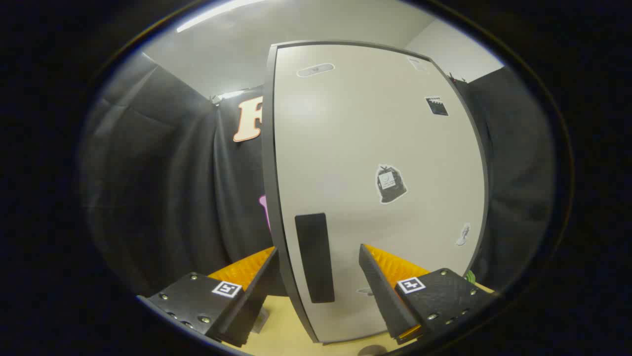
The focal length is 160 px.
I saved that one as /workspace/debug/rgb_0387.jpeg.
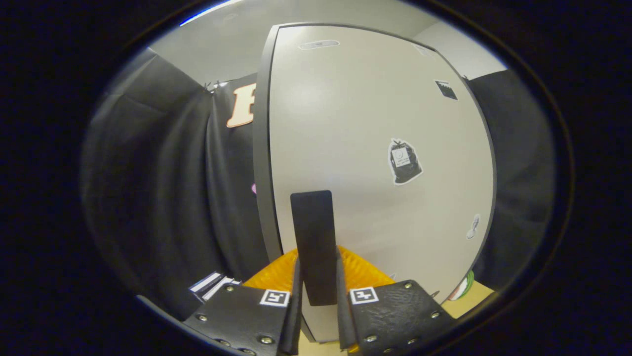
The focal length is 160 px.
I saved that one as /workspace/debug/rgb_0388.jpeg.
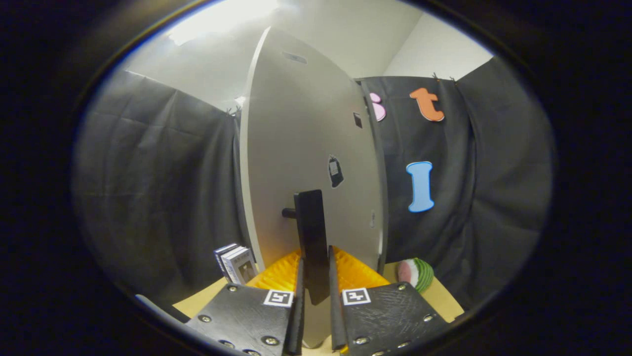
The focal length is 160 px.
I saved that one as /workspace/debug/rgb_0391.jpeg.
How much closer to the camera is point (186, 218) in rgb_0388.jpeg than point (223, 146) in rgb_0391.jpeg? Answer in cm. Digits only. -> 45.8
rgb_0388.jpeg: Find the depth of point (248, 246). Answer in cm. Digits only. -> 69.6
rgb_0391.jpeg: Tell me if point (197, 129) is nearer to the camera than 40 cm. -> no
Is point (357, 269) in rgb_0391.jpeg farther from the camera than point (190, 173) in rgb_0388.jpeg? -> no
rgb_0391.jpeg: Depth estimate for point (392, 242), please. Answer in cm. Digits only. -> 89.0
